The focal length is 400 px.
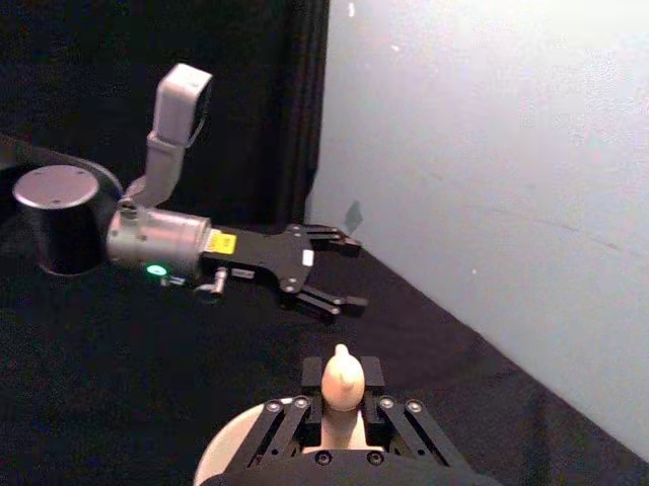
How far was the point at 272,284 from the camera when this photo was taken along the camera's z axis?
13.82 inches

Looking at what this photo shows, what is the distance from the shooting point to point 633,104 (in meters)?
0.371

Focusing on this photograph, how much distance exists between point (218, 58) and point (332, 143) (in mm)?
306

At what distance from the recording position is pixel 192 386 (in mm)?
386

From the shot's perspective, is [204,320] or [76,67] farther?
[76,67]

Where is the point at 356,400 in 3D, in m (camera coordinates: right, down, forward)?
(0.012, 0.056, 0.142)

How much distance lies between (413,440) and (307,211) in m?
0.953

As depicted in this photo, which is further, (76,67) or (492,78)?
(76,67)

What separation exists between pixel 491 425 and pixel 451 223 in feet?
0.961

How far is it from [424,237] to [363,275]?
11.9 cm

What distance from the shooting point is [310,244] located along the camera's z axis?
39.4cm

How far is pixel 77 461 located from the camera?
295 mm

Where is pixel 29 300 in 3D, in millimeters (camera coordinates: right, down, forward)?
(-356, 69, 481)

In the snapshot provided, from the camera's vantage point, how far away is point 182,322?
0.486 meters

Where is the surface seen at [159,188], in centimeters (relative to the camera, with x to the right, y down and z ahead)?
(-12.5, -4.2, 30.6)

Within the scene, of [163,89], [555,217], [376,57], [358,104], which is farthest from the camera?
[358,104]

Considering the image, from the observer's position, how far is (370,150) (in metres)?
0.777

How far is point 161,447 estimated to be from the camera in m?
0.317

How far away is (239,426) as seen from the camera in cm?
25.7

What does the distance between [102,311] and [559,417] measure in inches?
20.51

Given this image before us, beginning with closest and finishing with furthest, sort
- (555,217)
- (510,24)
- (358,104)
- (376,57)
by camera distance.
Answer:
(555,217), (510,24), (376,57), (358,104)

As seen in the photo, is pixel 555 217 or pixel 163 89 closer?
pixel 163 89

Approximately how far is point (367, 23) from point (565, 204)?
536 millimetres
